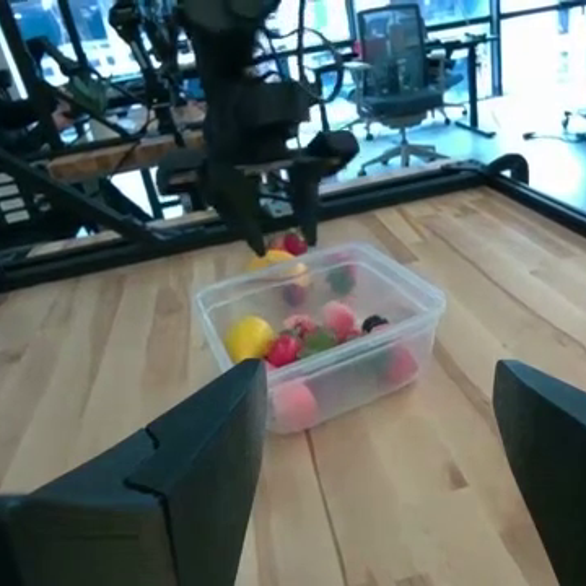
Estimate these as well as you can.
> How far is it, along the gripper's heading, from the fingertips to the yellow lemon at [251, 334]? Measure in m.
0.296m
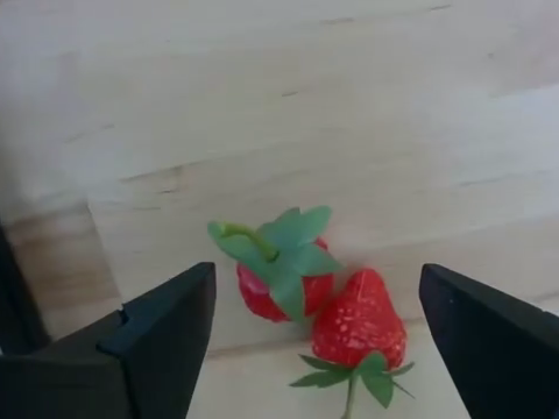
> How far is it, along the gripper's heading, from the fingertips to the red berry at [358, 326]? Measure in m.
0.005m
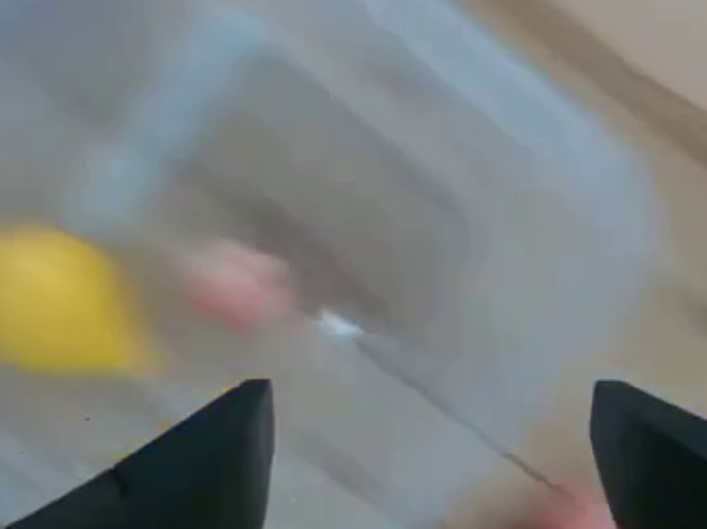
> How far is it, along the gripper's heading, from the fingertips to the yellow lemon? Measure in m.
0.089m
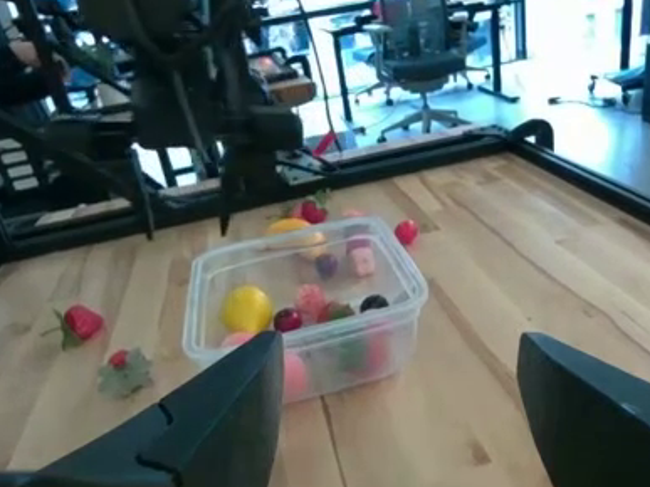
> How far is it, along the gripper's heading, from the fingertips to the yellow lemon at [249, 306]? Measure in m.
0.305m
